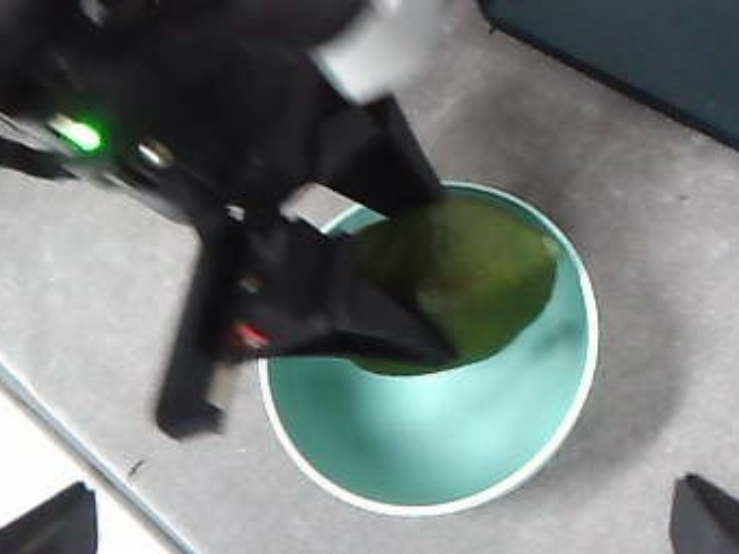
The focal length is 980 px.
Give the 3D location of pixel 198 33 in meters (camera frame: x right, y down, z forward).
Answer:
(-0.036, -0.052, 0.209)

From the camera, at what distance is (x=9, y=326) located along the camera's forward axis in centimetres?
46.4

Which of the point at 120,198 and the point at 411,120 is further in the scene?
the point at 120,198

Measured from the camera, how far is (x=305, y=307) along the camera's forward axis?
0.25 m

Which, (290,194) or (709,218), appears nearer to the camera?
(290,194)

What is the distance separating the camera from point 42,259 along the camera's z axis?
0.47 metres

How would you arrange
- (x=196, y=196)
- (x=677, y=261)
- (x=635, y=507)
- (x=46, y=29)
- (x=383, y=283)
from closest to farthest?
(x=46, y=29) → (x=196, y=196) → (x=383, y=283) → (x=635, y=507) → (x=677, y=261)

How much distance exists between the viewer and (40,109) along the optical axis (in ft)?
0.70

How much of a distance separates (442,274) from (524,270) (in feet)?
0.09

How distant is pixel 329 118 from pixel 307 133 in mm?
11

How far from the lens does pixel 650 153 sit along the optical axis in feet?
1.28

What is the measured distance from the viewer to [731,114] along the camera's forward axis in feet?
1.26

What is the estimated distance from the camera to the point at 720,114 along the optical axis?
1.261 ft

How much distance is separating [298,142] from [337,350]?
2.39 inches

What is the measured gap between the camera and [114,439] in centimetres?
42.3

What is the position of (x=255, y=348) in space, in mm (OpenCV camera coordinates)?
(-29, 18, 249)

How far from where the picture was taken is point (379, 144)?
0.28 metres

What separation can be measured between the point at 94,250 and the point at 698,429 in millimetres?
282

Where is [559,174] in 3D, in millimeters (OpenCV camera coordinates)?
(78, -42, 401)

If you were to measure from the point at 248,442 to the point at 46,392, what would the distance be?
0.10 m

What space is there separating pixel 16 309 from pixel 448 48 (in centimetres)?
23.6

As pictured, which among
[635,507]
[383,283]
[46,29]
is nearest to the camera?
[46,29]

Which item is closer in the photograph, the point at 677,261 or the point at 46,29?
the point at 46,29
